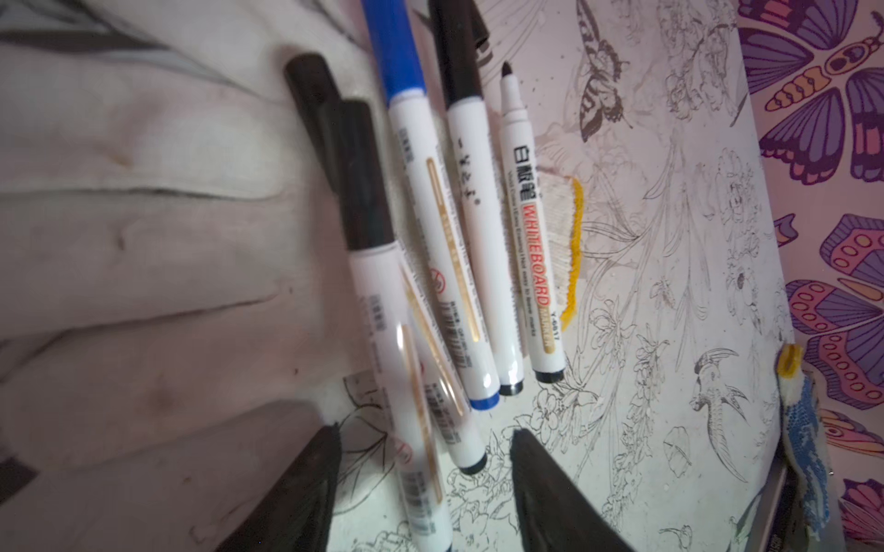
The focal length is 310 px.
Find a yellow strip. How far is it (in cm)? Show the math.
Position in the image: (569, 311)
Edge pixels: (568, 324), (579, 181)
Apparent size = √((579 − 568)² + (324 − 181)²) = 143 px
Real size ≈ 7.0 cm
Depth = focal length × real size ÷ apparent size = 310 × 7.0 ÷ 143 = 15.2 cm
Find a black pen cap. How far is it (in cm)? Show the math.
Position in the image: (345, 117)
Edge pixels: (330, 178), (381, 168)
Apparent size = √((381 − 330)² + (178 − 168)²) = 52 px
Real size ≈ 1.4 cm
Depth = focal length × real size ÷ apparent size = 310 × 1.4 ÷ 52 = 8.3 cm
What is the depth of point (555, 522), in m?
0.073
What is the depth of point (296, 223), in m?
0.091
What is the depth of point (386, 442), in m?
0.110
